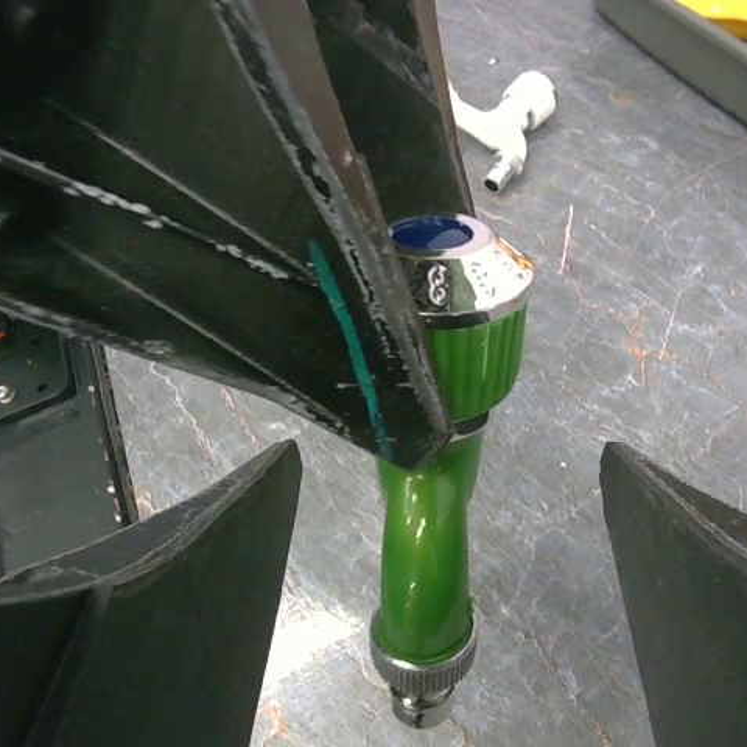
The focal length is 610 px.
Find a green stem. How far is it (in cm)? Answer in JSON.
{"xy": [425, 607], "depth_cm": 11.9}
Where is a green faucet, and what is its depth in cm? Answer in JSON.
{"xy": [467, 276], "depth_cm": 10.2}
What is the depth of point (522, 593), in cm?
29.5
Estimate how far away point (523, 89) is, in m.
0.465
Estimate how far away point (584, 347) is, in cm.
37.1
